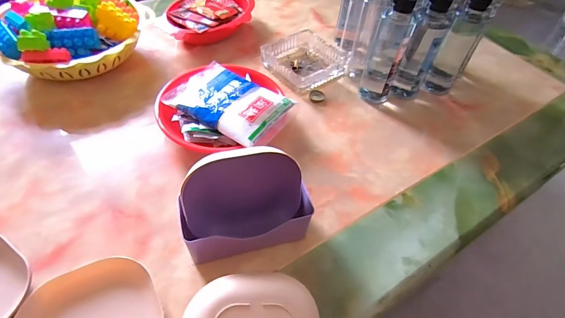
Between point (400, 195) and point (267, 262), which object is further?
point (400, 195)

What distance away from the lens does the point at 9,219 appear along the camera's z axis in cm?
41.3

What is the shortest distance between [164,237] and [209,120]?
166mm

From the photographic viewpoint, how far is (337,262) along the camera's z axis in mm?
411

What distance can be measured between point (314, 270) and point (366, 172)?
173mm

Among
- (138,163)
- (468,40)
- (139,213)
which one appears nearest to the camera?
(139,213)

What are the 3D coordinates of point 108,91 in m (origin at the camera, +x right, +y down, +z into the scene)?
(-0.290, -0.112, 0.571)

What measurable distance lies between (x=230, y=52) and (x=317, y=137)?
0.284m

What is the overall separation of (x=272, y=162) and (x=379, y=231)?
0.553 feet

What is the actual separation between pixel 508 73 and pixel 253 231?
65.0 centimetres

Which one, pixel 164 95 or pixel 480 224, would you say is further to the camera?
pixel 164 95

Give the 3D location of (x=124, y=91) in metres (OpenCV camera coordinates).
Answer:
(-0.267, -0.114, 0.577)

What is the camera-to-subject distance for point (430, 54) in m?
0.551

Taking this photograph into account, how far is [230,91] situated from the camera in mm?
506

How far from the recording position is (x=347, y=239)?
1.412 ft

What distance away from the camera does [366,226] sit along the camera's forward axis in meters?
0.445

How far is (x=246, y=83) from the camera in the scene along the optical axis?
526 millimetres

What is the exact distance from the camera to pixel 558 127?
23.02 inches

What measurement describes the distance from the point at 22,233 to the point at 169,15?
0.450 meters

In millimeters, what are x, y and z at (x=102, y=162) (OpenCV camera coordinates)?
(-254, 4, 483)

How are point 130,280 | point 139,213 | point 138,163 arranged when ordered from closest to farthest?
point 130,280
point 139,213
point 138,163

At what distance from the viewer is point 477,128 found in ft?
1.900
